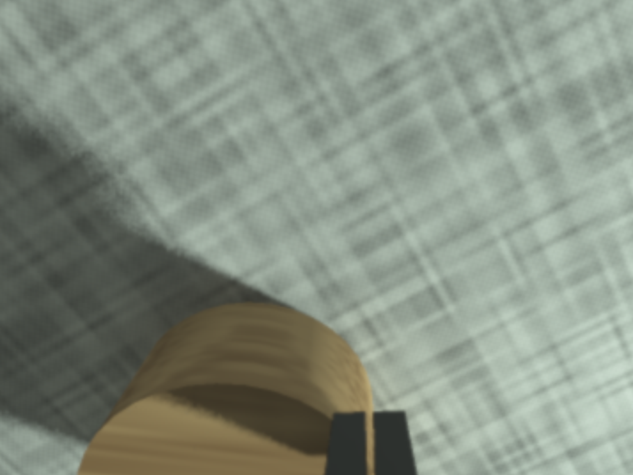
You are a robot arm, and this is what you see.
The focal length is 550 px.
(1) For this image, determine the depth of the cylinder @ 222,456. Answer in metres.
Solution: roughly 0.096 metres
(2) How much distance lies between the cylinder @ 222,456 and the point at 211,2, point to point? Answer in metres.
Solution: roughly 0.079 metres
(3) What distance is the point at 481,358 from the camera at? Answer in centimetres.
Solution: roughly 12.1 centimetres
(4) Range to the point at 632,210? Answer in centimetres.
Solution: roughly 10.7 centimetres
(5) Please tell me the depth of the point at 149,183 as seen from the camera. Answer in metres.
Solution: roughly 0.112 metres
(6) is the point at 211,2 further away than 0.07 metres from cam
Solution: yep
